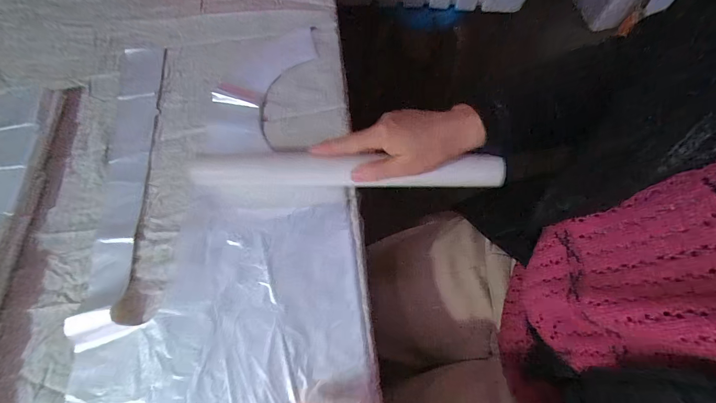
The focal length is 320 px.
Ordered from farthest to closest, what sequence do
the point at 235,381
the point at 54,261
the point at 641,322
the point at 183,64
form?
1. the point at 183,64
2. the point at 54,261
3. the point at 235,381
4. the point at 641,322

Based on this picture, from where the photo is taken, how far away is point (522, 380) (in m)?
0.336

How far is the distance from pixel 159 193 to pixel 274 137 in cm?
16.1

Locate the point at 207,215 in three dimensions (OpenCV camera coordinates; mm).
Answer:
(-183, 18, 394)

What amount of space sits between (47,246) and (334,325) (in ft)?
1.167

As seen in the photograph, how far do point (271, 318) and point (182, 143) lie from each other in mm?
268

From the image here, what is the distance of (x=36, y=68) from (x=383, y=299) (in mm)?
614

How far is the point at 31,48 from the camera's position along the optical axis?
498mm

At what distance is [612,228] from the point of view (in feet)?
0.769

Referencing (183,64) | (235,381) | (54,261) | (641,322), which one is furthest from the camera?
(183,64)

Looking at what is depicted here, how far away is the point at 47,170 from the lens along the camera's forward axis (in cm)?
42.5

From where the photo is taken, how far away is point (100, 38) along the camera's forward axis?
0.506 meters

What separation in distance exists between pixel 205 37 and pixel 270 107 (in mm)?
180

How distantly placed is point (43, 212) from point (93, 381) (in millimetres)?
229

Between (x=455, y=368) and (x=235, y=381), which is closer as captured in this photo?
(x=235, y=381)

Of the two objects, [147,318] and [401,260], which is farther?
[401,260]

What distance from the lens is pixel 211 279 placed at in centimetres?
36.6

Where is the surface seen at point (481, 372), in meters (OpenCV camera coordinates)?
(0.161, 0.223, 0.421)

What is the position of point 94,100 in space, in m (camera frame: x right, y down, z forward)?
(-0.378, -0.144, 0.464)

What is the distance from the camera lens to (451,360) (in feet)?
1.480

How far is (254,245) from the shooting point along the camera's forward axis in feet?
1.244

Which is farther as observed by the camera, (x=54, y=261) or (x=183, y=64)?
(x=183, y=64)

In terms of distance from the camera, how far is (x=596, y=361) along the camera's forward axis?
23.3 cm
